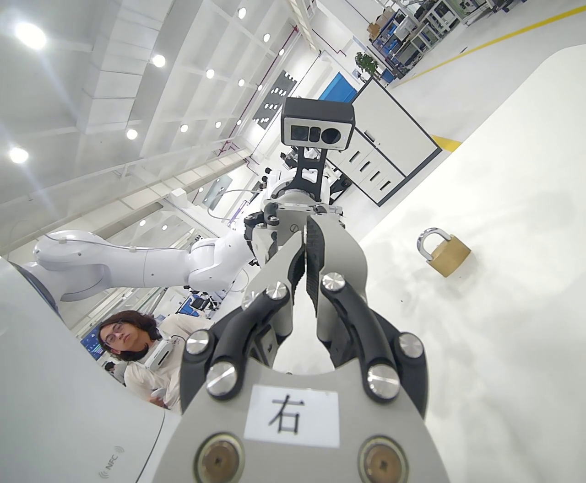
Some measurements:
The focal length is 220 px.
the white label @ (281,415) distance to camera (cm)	5.0
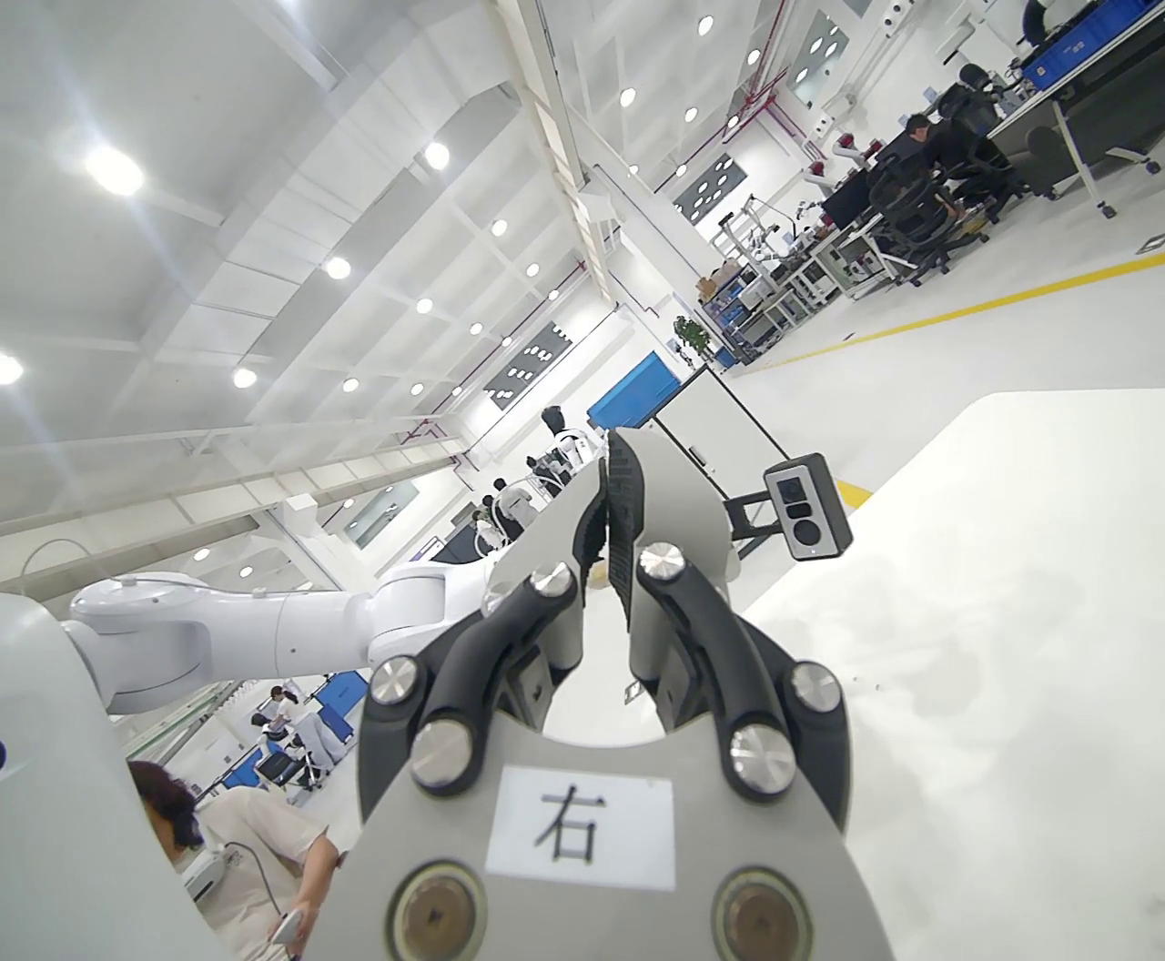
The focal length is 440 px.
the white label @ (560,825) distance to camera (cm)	4.9
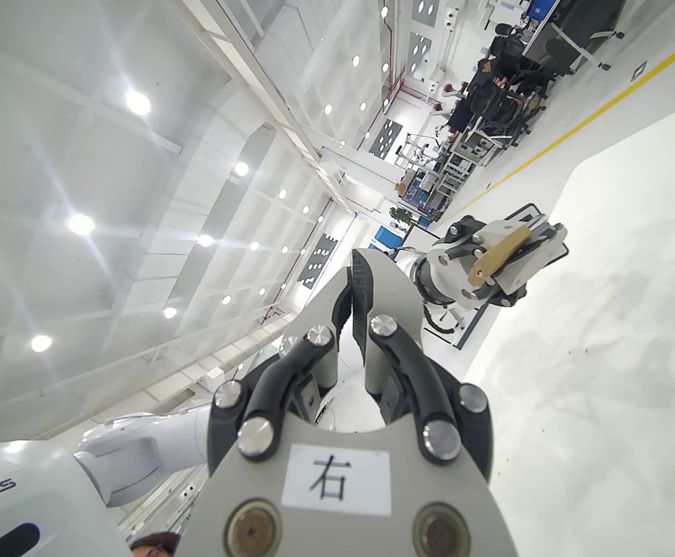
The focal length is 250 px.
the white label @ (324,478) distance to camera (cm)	5.0
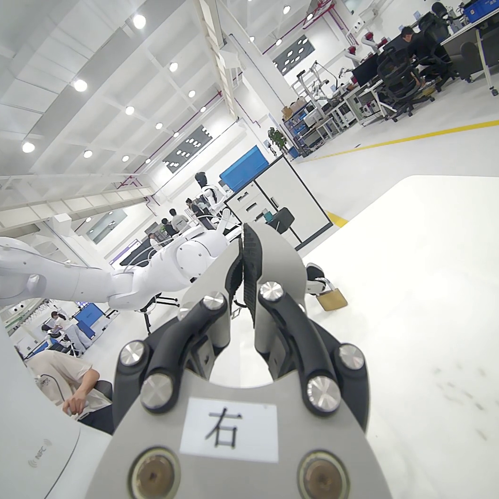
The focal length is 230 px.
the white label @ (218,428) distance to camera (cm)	5.0
